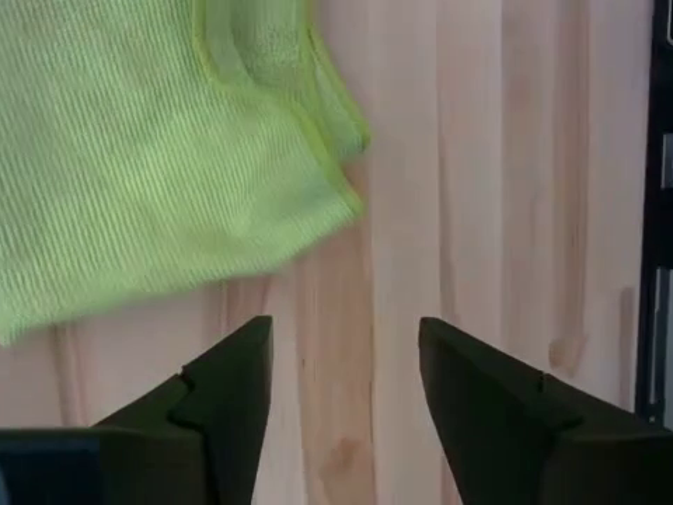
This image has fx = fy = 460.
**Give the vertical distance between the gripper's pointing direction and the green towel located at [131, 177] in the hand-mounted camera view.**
From the hand camera's perspective, the green towel located at [131, 177] is offset from the gripper centerline by 24mm up.

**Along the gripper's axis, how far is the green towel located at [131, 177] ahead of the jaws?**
Measured along the approach axis, the fingertips are short of the green towel located at [131, 177] by 78mm.

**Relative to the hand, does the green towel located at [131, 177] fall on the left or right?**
Relative to the end effector, the green towel located at [131, 177] falls on the left.

